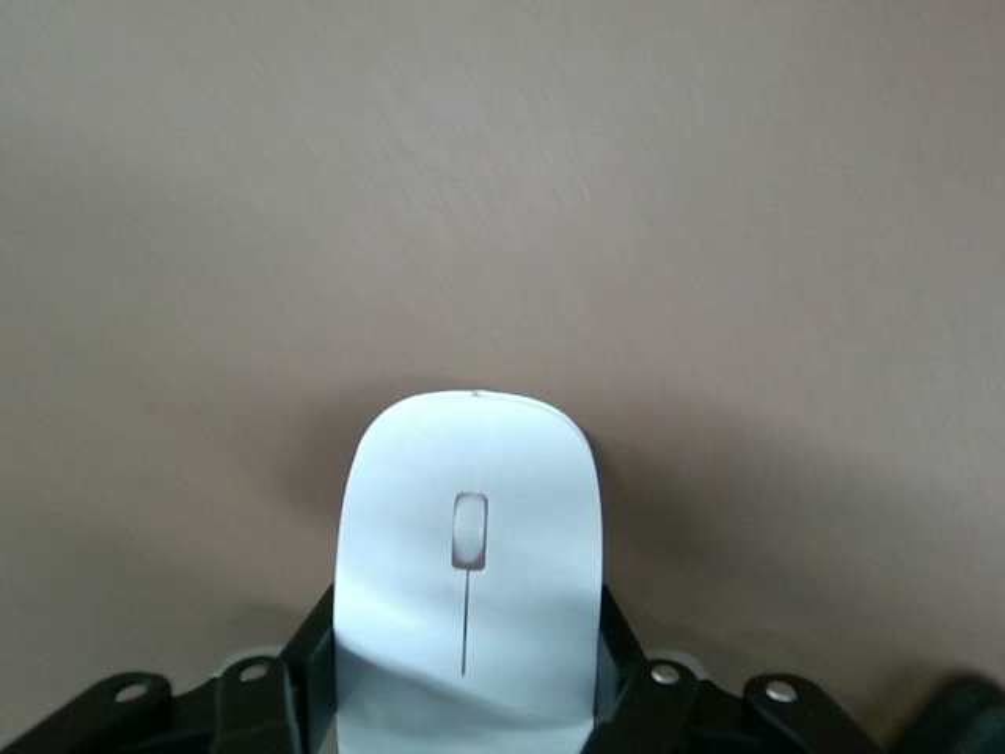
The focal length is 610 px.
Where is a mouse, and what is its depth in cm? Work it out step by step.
Pixel: (465, 613)
Edge pixels: (335, 571), (600, 571)
Span in the image = 600 - 335 = 265 px
Real span ≈ 5.8 cm
Distance = focal length * real span / span in the image = 610 * 5.8 / 265 = 13.4 cm
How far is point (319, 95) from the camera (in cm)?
15.0
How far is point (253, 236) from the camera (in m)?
0.155
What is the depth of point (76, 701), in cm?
10.4
